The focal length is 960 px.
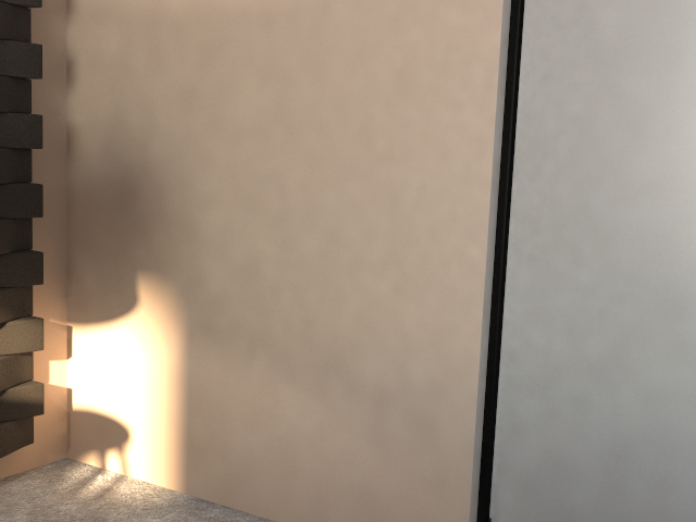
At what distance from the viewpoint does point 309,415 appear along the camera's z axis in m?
2.63

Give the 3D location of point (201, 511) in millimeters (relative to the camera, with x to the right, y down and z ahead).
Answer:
(-417, 720, 2793)

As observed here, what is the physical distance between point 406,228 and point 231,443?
0.87m

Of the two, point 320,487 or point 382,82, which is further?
point 320,487

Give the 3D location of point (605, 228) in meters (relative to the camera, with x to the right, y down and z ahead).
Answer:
(0.59, -0.07, 2.15)

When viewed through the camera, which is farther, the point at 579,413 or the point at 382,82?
the point at 382,82

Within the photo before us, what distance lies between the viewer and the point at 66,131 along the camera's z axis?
122 inches

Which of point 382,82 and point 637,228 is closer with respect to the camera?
point 637,228

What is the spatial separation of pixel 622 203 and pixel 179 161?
1.31m

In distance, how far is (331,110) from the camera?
8.22ft

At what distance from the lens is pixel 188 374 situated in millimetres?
2878

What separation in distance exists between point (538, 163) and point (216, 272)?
3.34ft

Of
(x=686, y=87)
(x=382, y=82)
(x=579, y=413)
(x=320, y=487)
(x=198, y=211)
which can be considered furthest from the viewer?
(x=198, y=211)

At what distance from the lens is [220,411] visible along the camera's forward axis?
2.82 metres

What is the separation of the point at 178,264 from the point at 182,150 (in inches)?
13.0

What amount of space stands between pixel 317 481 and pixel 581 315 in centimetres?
90

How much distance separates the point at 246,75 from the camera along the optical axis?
266 cm

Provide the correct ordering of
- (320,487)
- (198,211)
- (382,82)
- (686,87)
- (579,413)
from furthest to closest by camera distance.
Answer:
(198,211) → (320,487) → (382,82) → (579,413) → (686,87)

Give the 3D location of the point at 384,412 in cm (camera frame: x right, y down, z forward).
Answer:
(9, 39, 249)

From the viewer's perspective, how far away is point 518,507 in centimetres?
234

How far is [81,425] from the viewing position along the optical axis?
317cm

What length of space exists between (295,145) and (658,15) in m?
1.00

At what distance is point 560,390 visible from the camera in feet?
7.37
